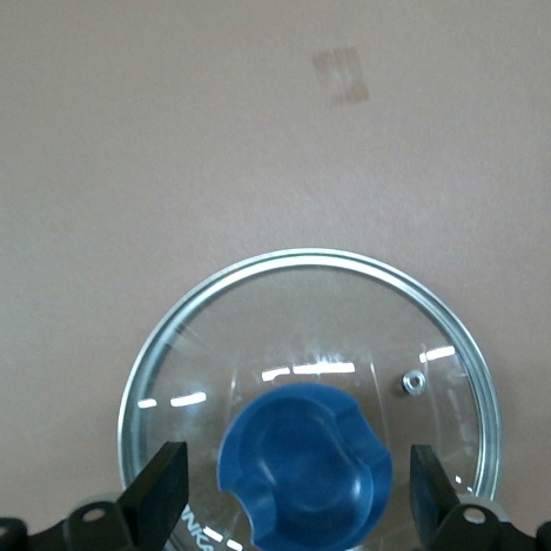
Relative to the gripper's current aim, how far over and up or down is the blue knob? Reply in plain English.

The sideways and vertical offset from the gripper's axis to the blue knob is 0.3 cm right and 0.0 cm down.

